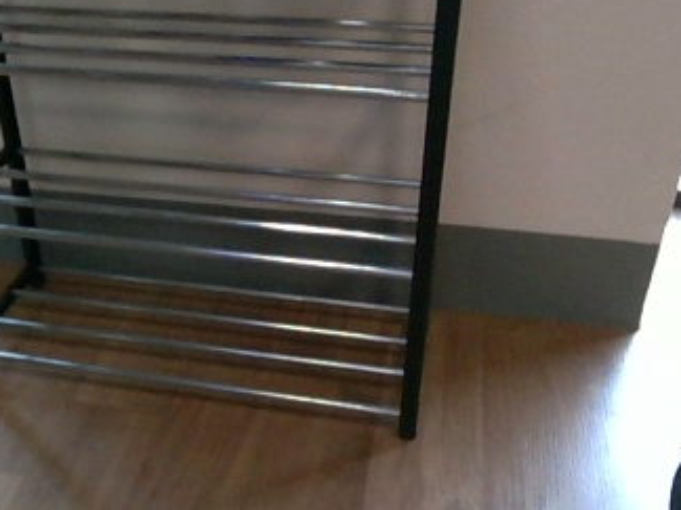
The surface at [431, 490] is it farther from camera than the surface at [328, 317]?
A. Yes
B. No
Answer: B.
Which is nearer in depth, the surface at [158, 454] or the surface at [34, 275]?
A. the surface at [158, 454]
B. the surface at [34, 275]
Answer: A.
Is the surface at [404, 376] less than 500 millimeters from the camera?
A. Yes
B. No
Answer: B.
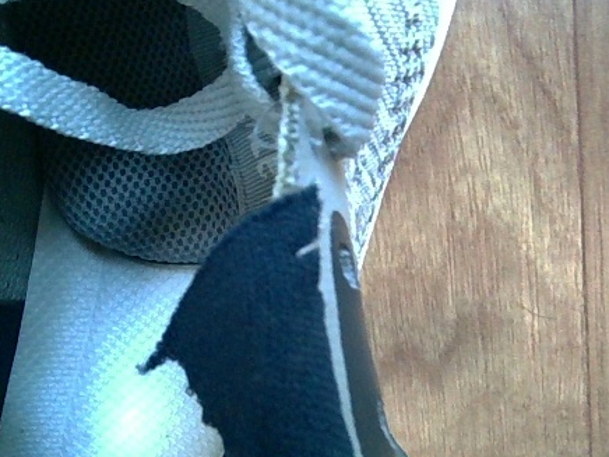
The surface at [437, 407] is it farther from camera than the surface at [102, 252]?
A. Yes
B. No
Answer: A.
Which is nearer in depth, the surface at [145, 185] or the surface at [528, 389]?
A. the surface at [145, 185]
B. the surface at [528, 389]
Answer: A.
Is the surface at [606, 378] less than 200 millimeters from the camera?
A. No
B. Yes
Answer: B.
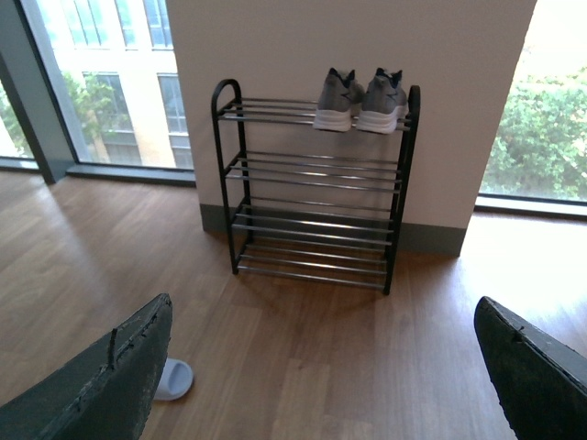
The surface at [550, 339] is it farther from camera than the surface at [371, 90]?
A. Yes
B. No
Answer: B.
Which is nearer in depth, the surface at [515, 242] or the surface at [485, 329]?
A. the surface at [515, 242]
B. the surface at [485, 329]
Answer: B.
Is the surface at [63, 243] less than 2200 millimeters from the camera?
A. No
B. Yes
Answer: B.
